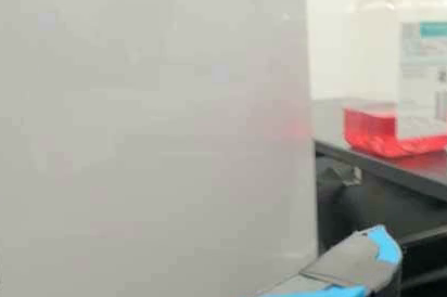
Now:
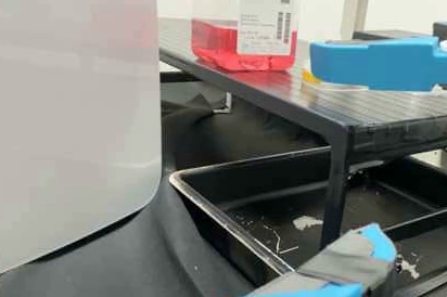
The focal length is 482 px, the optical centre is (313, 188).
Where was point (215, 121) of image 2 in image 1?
[351, 198]
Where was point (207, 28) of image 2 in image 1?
[365, 118]
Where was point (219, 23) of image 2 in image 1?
[377, 111]
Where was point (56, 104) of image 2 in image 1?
[231, 210]
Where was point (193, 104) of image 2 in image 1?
[325, 179]
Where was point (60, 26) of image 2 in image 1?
[233, 137]
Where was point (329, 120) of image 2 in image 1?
out of view
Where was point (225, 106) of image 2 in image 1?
[355, 179]
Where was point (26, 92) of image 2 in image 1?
[206, 203]
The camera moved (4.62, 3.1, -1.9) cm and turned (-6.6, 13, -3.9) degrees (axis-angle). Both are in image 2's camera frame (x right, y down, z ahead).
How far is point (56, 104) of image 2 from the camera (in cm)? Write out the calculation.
Match in image 1: (231, 210)
Lens distortion: too large to triangulate
Depth ≈ 36.8 cm
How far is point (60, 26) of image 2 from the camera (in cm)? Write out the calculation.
Match in image 1: (233, 137)
Lens distortion: too large to triangulate
Depth ≈ 35.4 cm
